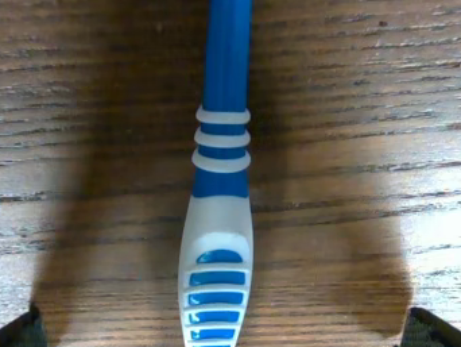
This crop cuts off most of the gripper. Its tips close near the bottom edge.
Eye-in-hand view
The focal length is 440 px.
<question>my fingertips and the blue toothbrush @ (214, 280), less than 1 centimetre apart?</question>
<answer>no</answer>
